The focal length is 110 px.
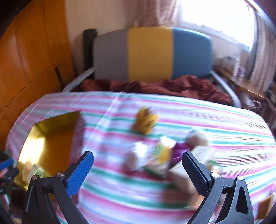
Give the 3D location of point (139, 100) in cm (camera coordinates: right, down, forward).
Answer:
(0.8, -7.9, 41.1)

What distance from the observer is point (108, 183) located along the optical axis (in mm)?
198

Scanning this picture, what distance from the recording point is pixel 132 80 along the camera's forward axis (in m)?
0.916

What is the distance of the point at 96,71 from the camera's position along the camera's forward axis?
92.9 centimetres

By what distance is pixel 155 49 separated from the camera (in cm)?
71.8

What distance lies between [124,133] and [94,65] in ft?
3.018

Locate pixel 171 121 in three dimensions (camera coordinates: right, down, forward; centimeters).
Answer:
(10.9, 0.2, 32.7)

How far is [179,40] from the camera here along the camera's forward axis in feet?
2.089

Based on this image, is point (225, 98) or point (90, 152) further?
point (225, 98)

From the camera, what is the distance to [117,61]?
2.735 ft

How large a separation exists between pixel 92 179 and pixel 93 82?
1.792 feet

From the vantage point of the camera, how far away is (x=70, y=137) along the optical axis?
0.975 feet

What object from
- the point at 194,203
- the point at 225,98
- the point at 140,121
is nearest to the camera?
the point at 194,203

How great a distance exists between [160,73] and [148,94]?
50.3 cm

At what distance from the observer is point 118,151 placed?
0.849 ft

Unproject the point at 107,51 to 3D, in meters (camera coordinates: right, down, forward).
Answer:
(-0.278, -0.640, 0.801)

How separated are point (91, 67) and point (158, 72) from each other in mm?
706

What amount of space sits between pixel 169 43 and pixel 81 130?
0.877 metres

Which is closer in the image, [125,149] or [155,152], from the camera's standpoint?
[155,152]

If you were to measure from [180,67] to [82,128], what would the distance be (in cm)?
84.3

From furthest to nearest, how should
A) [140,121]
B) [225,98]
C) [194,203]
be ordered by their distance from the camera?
[225,98] → [140,121] → [194,203]

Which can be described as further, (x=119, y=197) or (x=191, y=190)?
(x=119, y=197)

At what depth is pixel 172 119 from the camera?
331 mm

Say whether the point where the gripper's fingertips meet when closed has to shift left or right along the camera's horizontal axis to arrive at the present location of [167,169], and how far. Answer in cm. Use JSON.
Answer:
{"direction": "right", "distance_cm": 6.3}

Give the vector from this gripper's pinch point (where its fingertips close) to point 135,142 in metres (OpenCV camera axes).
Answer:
(-0.006, 0.022, 0.147)

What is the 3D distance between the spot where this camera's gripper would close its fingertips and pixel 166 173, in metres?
0.120

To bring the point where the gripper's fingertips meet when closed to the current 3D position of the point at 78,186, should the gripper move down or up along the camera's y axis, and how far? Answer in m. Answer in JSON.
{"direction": "down", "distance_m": 0.020}
